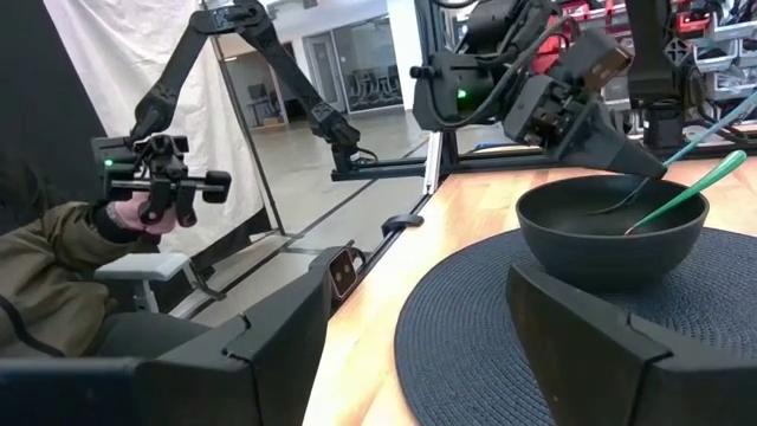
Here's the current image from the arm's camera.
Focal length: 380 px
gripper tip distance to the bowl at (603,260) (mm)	253
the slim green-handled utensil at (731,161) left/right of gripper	right
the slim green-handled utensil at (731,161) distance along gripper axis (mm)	212
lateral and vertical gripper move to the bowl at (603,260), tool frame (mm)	right by 166, then down by 83
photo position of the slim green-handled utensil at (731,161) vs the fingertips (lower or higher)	higher
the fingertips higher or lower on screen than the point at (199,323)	higher
